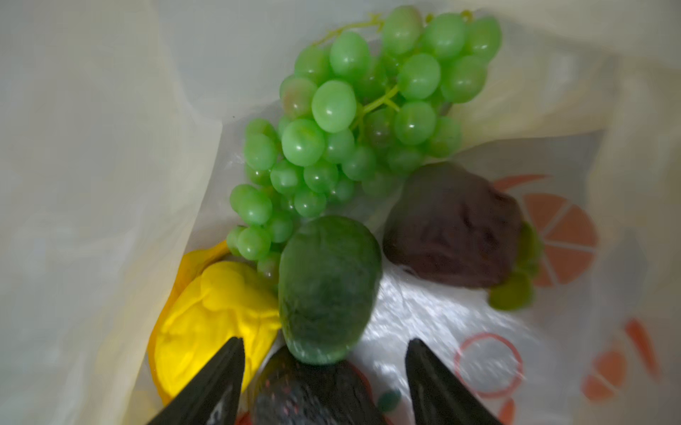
Query: what depth is the black avocado near [316, 397] at
Result: 11.9 centimetres
Query: Identify the one closer to the camera: the dark purple fruit near [453, 227] or the yellow lemon near [214, 312].
Result: the dark purple fruit
Query: Let me know the depth of the green avocado near [328, 290].
Result: 10.9 centimetres
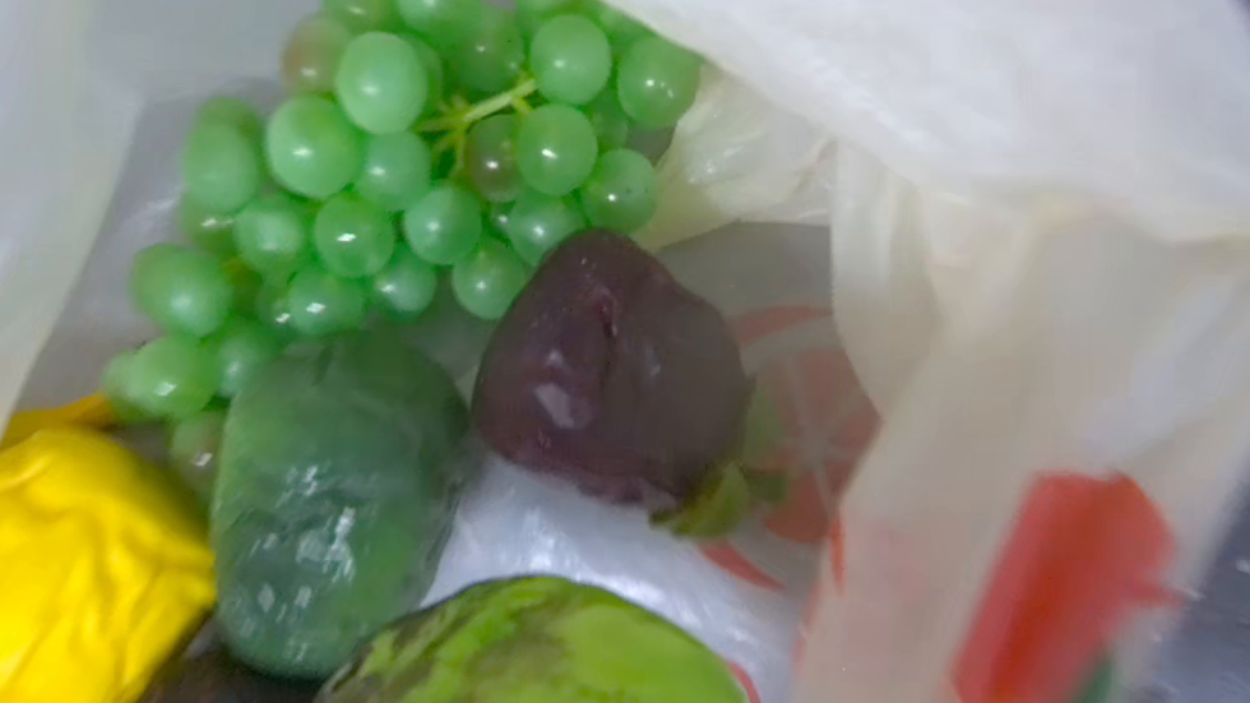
Query: what depth is the dark green fruit near [333, 499] at
Result: 17.6 centimetres
Query: Let me know the depth of the lemon near [44, 591].
Result: 17.9 centimetres
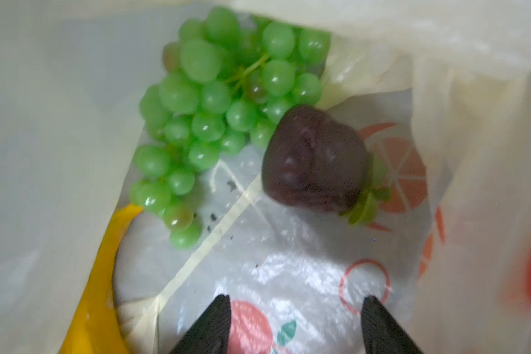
Query: what depth is the yellow banana near [95, 307] at
Result: 16.0 centimetres
Query: Let me know the depth of the dark maroon strawberry-shaped fruit near [313, 159].
Result: 10.5 centimetres
